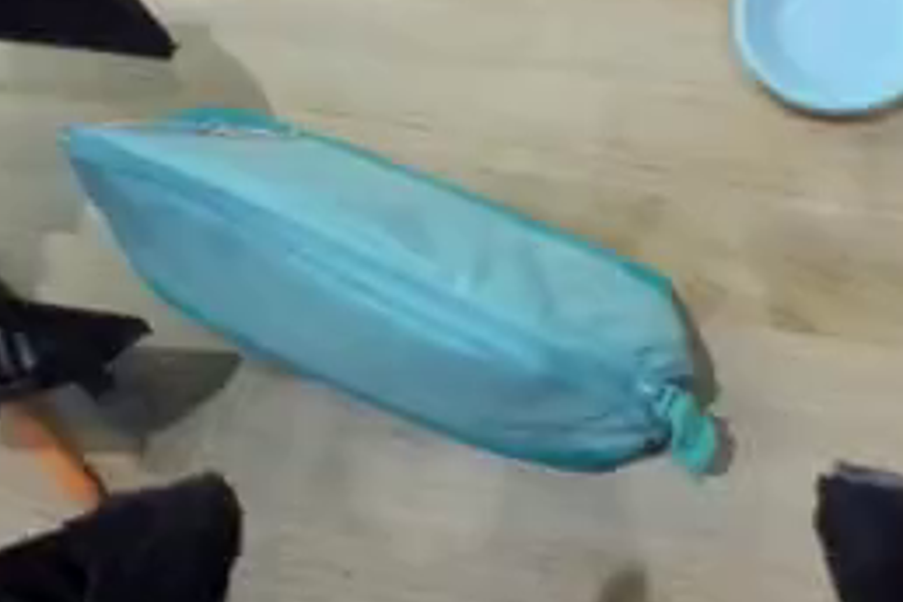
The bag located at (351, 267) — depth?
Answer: The camera is 40 centimeters from the bag located at (351, 267).
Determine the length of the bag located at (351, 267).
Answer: Best guess, 23 centimeters.
